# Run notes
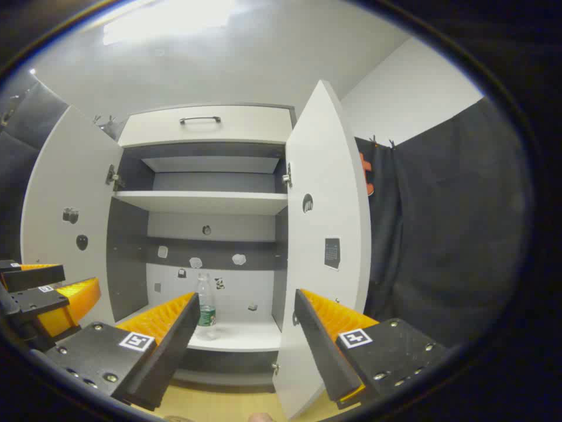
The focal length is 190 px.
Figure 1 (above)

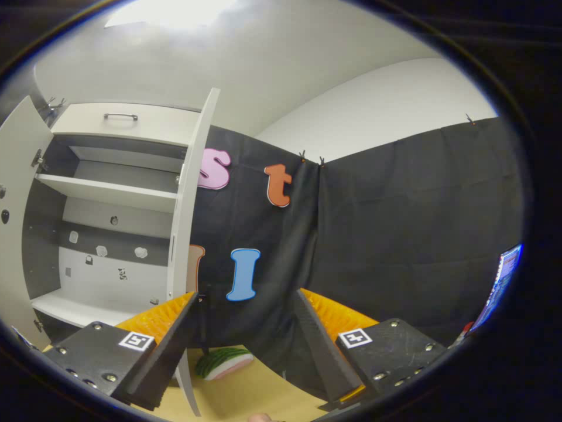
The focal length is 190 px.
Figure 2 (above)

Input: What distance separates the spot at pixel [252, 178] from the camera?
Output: About 92.0 cm.
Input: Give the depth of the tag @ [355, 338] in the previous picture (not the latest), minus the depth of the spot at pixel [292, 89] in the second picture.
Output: -147.1 cm.
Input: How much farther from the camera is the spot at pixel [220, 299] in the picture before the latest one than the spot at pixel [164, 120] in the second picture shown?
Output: 22.0 cm.
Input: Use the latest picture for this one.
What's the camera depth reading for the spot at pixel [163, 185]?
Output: About 62.3 cm.
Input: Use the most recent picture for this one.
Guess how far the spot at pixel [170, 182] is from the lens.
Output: About 63.8 cm.
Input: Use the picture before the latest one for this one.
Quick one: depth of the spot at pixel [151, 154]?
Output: About 43.1 cm.
